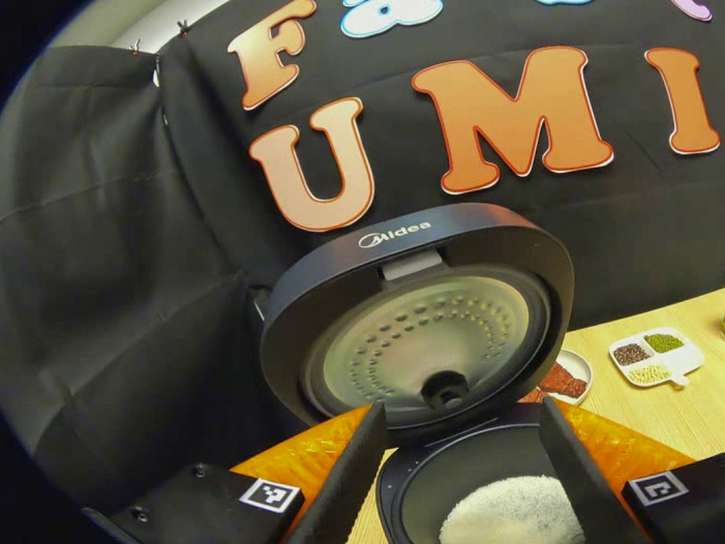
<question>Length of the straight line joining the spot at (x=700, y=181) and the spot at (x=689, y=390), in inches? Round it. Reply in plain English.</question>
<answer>The spot at (x=689, y=390) lies at a distance from the spot at (x=700, y=181) of about 18 in.</answer>
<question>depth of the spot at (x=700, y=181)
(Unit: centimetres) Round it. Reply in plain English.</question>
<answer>The spot at (x=700, y=181) appears at a camera distance of 36 cm.</answer>
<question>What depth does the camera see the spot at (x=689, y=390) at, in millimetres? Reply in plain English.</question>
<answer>The spot at (x=689, y=390) appears at a camera distance of 288 mm.</answer>
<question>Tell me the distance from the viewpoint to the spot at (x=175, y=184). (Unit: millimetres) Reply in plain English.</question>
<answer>In this image, the depth of the spot at (x=175, y=184) is roughly 836 mm.</answer>
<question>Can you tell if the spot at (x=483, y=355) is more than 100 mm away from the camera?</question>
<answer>Yes</answer>
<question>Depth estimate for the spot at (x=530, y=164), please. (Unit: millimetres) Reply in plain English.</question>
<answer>Looking through the camera, the spot at (x=530, y=164) is about 529 mm away.</answer>
